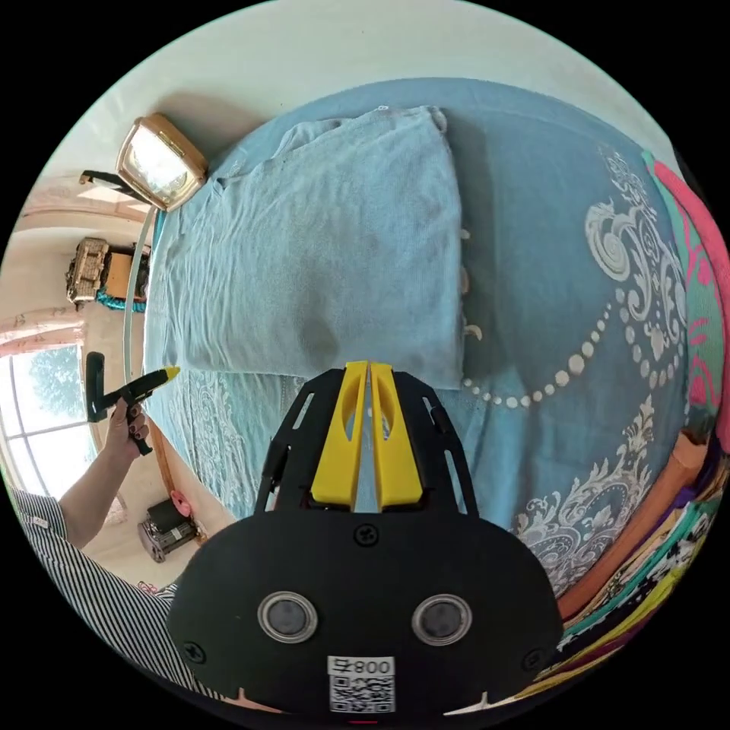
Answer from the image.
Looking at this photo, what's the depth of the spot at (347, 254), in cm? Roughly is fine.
I'd estimate 29 cm.

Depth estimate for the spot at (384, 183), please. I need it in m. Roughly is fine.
The depth is 0.25 m.

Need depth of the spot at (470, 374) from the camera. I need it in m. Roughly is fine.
About 0.27 m from the camera.

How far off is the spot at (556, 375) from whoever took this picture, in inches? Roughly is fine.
Looks like 9 in.

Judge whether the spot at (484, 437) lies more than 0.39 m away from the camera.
nope

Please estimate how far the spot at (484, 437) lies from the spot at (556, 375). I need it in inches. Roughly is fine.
They're about 5 in apart.

